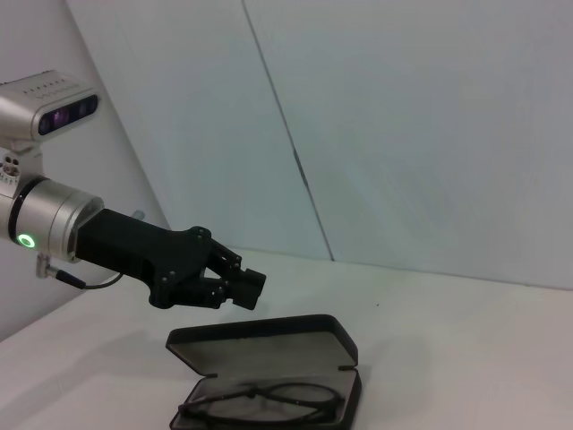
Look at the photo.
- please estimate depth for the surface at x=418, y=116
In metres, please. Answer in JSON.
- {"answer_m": 0.512}
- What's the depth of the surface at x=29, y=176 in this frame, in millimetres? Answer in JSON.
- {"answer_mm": 434}
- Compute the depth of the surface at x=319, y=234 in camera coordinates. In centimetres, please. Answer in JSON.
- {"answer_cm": 70.7}
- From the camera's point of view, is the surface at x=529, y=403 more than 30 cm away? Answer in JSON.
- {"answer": true}
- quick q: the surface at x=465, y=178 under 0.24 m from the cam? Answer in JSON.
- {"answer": false}
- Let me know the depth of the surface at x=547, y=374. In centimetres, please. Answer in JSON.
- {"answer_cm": 42.6}
